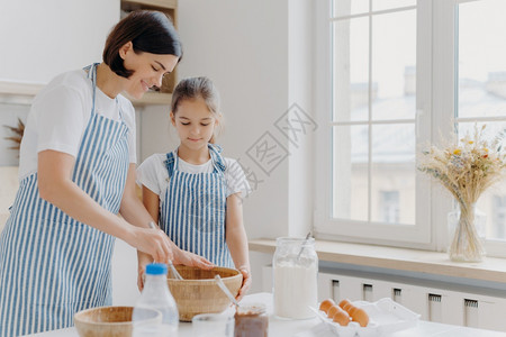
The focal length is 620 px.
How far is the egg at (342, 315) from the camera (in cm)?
129.0
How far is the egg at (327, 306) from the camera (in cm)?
139.3
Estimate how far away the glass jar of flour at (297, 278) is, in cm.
143.5
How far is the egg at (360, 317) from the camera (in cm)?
129.7
